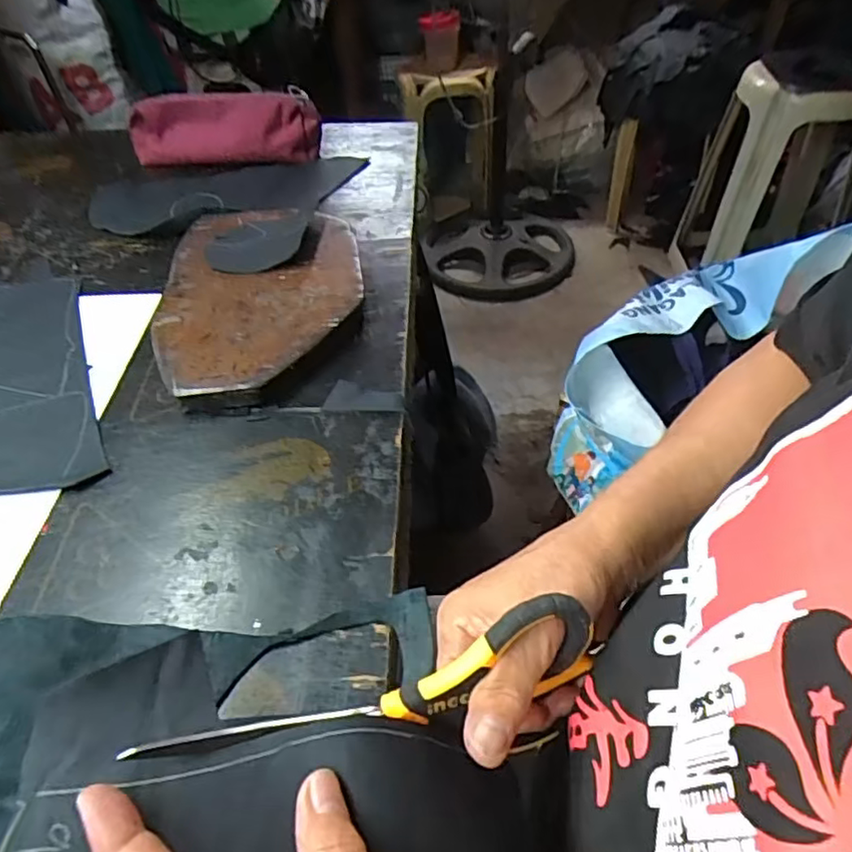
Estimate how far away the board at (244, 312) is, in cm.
55.9
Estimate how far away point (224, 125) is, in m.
0.74
